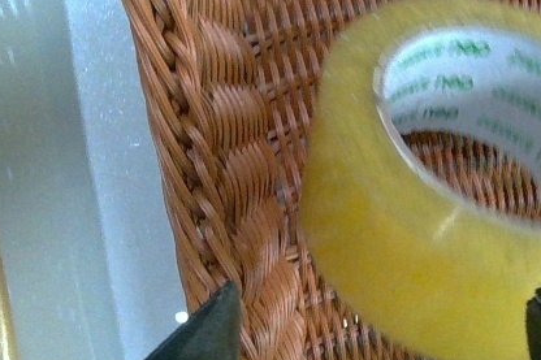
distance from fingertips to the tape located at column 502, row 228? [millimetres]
38
